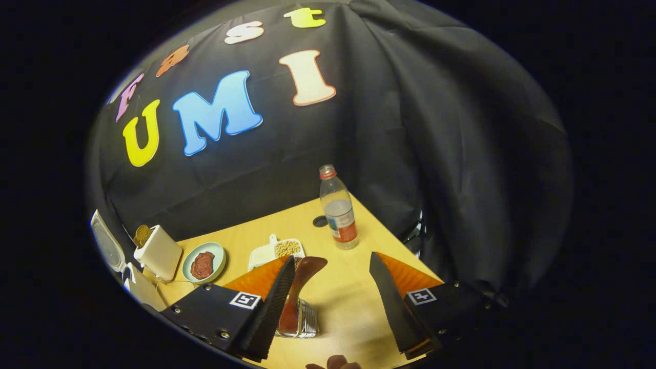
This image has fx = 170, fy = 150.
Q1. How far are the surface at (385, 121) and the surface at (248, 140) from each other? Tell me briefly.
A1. The distance is about 55.6 centimeters.

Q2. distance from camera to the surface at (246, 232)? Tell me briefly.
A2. It's roughly 57.7 centimeters from the lens.

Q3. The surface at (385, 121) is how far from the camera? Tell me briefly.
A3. The surface at (385, 121) sits about 61.1 centimeters away.

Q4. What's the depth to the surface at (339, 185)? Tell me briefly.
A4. The surface at (339, 185) sits about 34.8 centimeters away.

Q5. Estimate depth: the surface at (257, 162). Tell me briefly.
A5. It's about 59.7 centimeters away.

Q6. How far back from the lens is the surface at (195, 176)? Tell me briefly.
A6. It's roughly 52.4 centimeters from the lens.

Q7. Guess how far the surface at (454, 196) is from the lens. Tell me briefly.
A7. It's 45.5 centimeters away.

